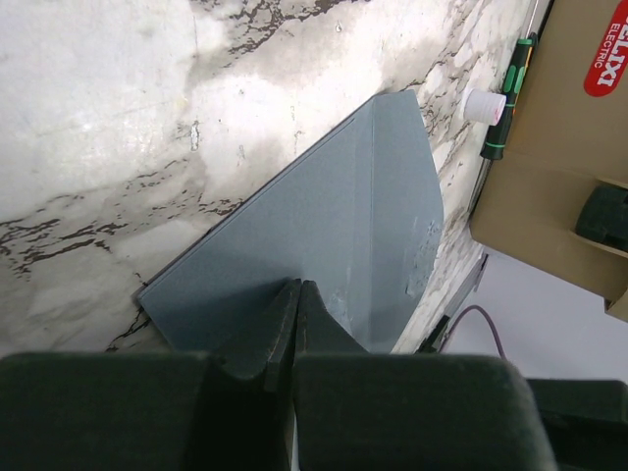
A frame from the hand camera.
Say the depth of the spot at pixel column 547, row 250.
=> 39 cm
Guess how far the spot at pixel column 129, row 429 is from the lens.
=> 3 cm
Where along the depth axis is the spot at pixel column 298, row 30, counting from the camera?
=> 10 cm
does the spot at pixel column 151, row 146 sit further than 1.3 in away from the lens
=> yes
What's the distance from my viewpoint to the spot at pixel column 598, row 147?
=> 34 cm
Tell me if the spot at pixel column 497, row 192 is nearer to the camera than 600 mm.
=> yes
